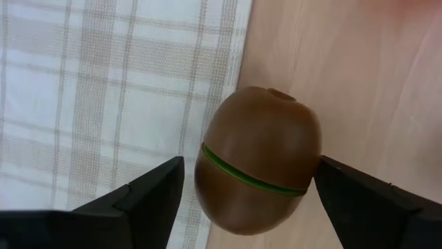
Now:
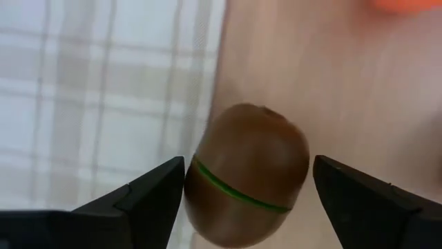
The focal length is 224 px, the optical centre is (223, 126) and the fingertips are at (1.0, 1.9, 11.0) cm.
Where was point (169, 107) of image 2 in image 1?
[193, 86]
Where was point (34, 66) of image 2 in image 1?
[57, 40]
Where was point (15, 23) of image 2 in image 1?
out of view
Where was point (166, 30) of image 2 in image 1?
[193, 6]
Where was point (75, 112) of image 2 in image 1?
[98, 88]
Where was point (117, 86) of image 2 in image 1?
[141, 63]
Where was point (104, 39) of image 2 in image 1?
[129, 14]
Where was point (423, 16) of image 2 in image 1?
out of view
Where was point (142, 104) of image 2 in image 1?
[165, 82]
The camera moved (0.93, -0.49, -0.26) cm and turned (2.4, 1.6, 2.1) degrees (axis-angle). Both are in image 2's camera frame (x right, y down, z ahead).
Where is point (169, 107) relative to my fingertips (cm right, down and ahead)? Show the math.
In image 1: (193, 86)
Lens distortion: small
Without the rotation = (193, 86) rotated by (-2.4, -1.6, -2.1) degrees = (186, 97)
Parallax in x = 186 - 169 = 17 px
Pixels from centre = 186 - 223 = -37 px
Depth = (focal length × move right - pixels from centre × move ahead) / parallax = (224 × 0.93 - (-37) × (-0.26)) / 17 = (208.32 - 9.62) / 17 = 198.7 / 17 = 11.7 cm
Right of the camera = (x - centre x) × depth / focal length = (169 - 223) × 11.7 / 224 = -2.8 cm
Down from the camera = (y - centre y) × depth / focal length = (107 - 126) × 11.7 / 224 = -1.0 cm
Offset = (right, down, depth) - fingertips = (-2.8, -1.0, 11.7) - (1.0, 1.9, 11.0) = (-3.8, -2.9, 0.7) cm
Between the fingers? no
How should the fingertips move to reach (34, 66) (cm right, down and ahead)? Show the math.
In image 1: (57, 40)
Lens distortion: small
Without the rotation = (57, 40) rotated by (-2.4, -1.6, -2.1) degrees = (47, 55)
Parallax in x = 47 - 34 = 13 px
Pixels from centre = 47 - 223 = -176 px
Depth = (focal length × move right - pixels from centre × move ahead) / parallax = (224 × 0.93 - (-176) × (-0.26)) / 13 = (208.32 - 45.76) / 13 = 162.56 / 13 = 12.5 cm
Right of the camera ≈ -10.7 cm
Down from the camera ≈ -3.4 cm
Offset = (right, down, depth) - fingertips = (-10.7, -3.4, 12.5) - (1.0, 1.9, 11.0) = (-11.7, -5.3, 1.5) cm
Between the fingers? no
